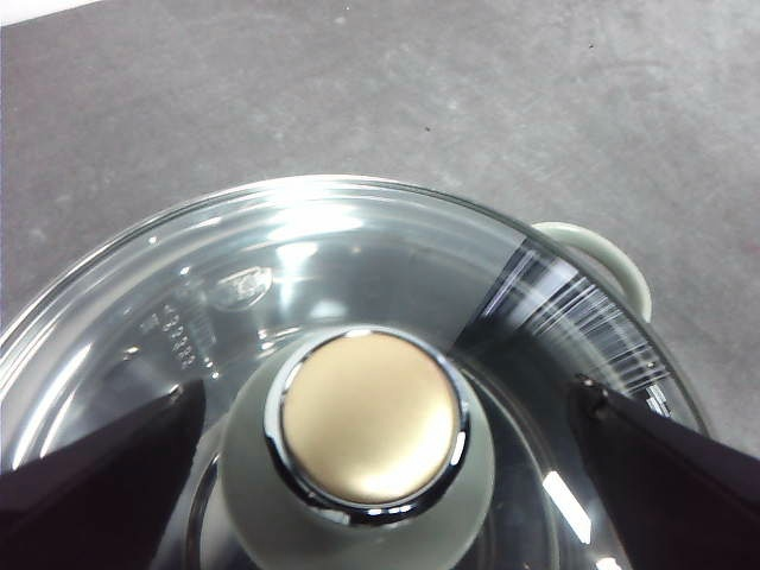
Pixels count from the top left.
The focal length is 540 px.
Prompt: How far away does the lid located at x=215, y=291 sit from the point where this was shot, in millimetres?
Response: 218 millimetres.

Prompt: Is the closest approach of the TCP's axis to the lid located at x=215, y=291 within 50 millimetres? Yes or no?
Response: No.

